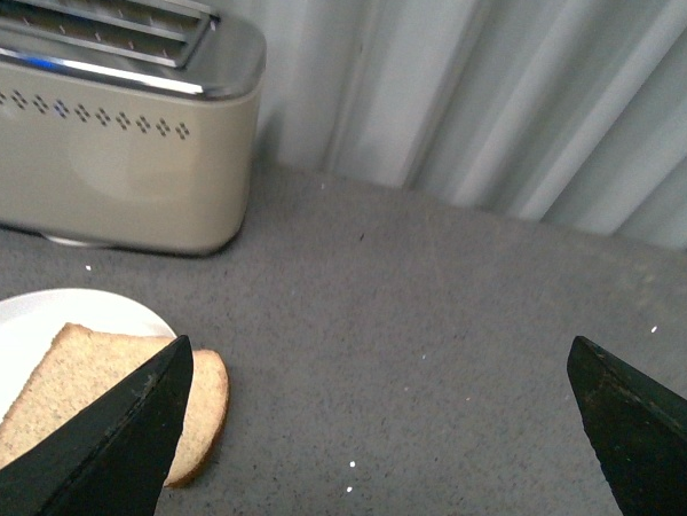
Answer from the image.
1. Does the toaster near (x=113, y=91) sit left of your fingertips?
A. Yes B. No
A.
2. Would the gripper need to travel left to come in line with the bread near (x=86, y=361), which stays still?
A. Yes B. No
A.
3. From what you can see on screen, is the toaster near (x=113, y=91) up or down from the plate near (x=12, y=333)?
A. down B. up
B.
